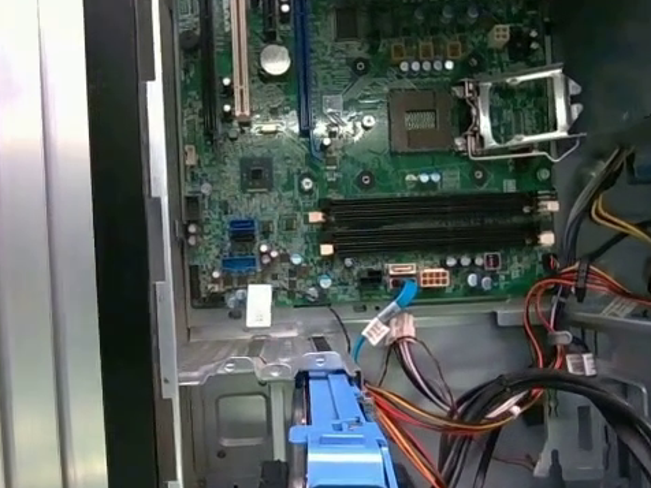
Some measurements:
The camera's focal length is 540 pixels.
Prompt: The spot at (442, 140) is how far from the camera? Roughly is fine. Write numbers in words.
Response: Thirty-six centimetres.

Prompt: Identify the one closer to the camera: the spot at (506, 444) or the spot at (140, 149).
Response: The spot at (140, 149).

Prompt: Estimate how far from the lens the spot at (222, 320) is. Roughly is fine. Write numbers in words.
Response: Thirty-six centimetres.

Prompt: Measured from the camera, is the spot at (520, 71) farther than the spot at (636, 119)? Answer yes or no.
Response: Yes.

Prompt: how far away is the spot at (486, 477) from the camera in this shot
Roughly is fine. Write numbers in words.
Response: Thirty-seven centimetres.

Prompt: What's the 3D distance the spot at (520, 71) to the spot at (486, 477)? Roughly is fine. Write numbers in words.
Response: Twenty-seven centimetres.

